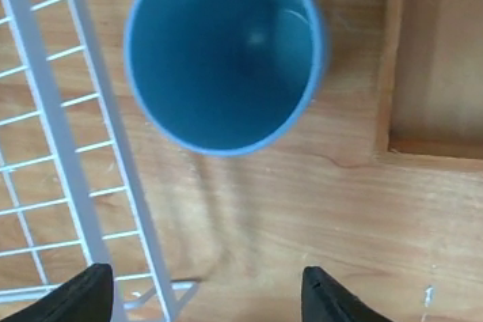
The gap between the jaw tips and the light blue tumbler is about 7 inches.
